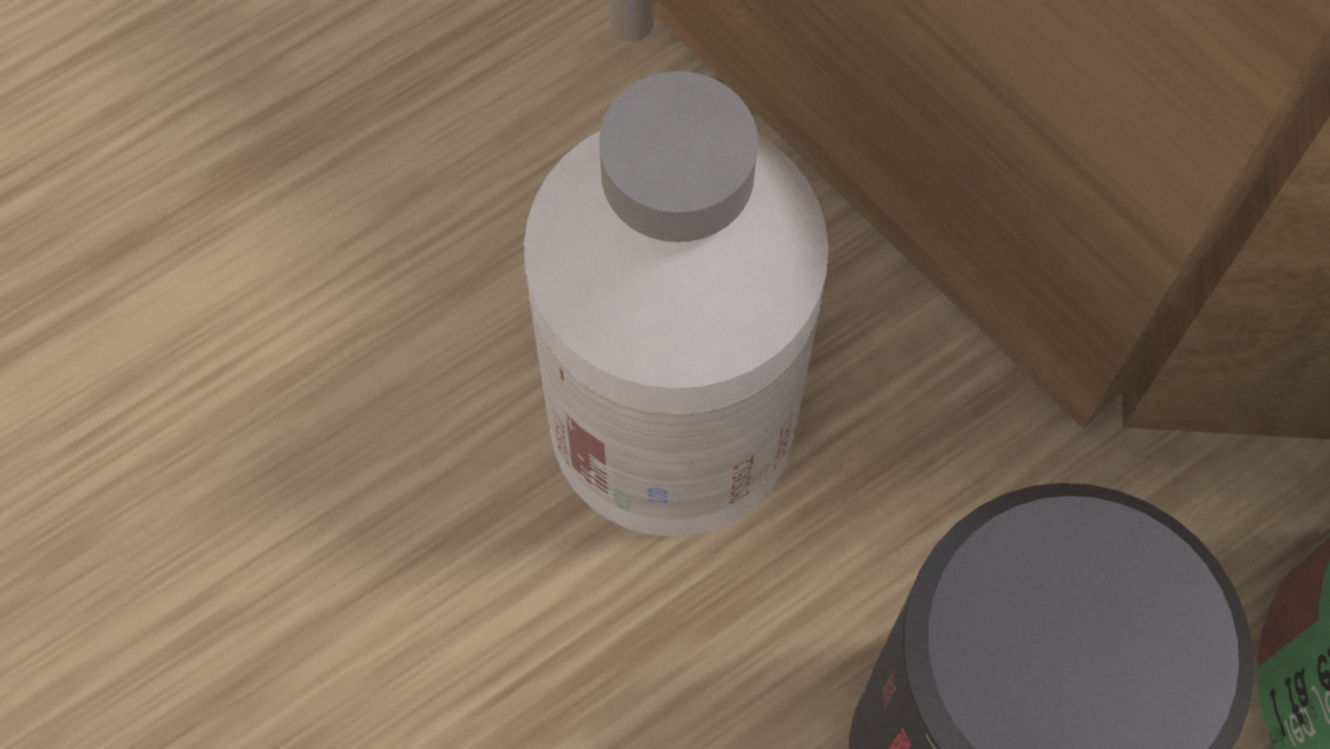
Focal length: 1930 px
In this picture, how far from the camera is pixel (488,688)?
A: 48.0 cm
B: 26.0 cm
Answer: A
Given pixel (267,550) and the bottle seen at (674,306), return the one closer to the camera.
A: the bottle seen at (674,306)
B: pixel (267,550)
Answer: A
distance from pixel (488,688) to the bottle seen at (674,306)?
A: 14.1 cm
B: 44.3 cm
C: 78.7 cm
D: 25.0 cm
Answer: A
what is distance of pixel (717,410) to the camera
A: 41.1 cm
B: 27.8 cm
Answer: A
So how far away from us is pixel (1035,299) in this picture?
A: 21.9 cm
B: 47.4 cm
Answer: B
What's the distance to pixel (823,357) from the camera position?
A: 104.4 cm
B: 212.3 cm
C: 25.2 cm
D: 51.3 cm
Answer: D
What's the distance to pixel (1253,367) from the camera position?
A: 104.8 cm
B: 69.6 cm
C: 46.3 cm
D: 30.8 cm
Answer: C
